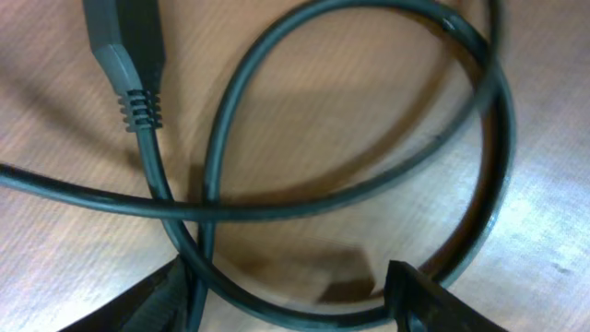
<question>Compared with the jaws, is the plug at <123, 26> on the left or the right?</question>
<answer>left</answer>
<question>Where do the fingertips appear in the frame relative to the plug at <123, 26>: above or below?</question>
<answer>below</answer>
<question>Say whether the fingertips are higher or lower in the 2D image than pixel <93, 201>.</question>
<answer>lower</answer>
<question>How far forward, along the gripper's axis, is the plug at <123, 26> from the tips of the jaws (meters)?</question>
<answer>0.016</answer>
